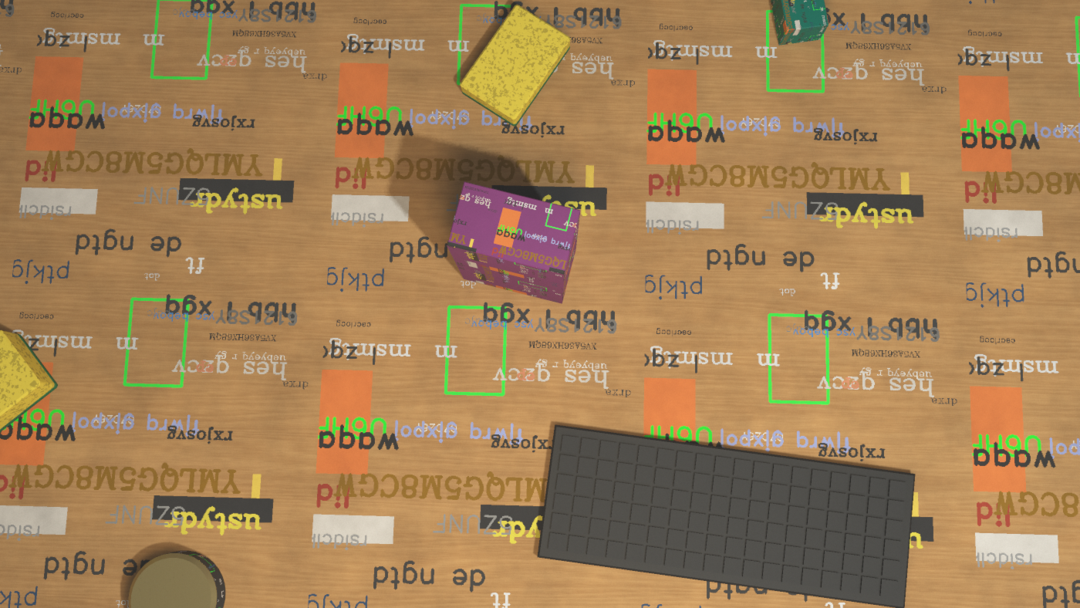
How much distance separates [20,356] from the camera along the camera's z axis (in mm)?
992

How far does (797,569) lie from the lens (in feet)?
3.188

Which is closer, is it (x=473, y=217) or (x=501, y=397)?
(x=473, y=217)

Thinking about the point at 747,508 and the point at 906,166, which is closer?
the point at 747,508

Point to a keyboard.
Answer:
(728,516)

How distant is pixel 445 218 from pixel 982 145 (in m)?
0.566

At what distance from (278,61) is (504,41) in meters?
0.245

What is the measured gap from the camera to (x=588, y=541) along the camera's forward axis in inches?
38.63

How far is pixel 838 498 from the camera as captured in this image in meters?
0.981

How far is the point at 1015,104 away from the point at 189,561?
0.957 meters

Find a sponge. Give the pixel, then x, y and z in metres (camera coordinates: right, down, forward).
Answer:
(515, 65), at (-0.025, -0.248, 1.043)

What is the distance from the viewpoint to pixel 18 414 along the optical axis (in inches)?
39.95

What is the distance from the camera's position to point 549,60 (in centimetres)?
104.3

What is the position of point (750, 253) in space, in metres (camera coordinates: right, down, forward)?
(0.218, -0.052, 1.036)

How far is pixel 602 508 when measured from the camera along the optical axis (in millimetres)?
983

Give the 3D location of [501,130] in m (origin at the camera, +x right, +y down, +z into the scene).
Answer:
(-0.040, -0.183, 1.059)

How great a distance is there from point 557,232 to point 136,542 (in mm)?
530

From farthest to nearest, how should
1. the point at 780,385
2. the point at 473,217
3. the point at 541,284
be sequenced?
the point at 780,385
the point at 541,284
the point at 473,217

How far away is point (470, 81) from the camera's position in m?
1.041
